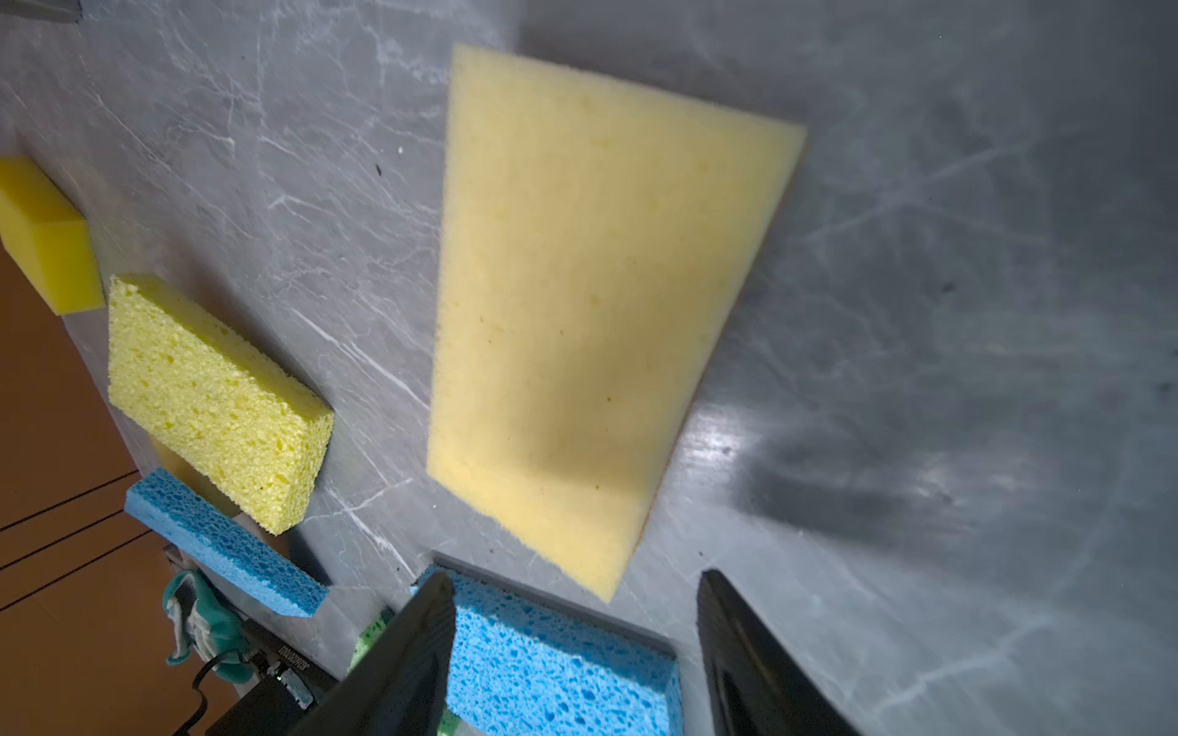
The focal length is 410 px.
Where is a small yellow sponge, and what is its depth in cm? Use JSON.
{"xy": [215, 400], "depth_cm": 20.2}
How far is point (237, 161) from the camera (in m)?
0.172
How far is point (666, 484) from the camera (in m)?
0.118
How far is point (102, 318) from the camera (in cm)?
33.9
